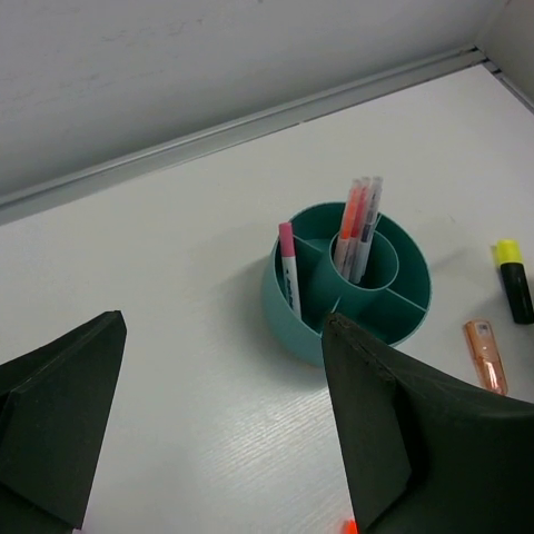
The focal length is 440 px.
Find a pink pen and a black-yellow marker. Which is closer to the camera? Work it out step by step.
Pink pen: at (285, 228), depth ≈ 38.7 cm
Black-yellow marker: at (510, 264), depth ≈ 52.1 cm
Comparison: 38.7 < 52.1
Answer: pink pen
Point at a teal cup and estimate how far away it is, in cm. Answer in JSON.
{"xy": [388, 303], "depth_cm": 40.0}
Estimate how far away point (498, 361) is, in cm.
46.6
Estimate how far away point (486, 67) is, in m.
0.74
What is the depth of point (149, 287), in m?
0.46
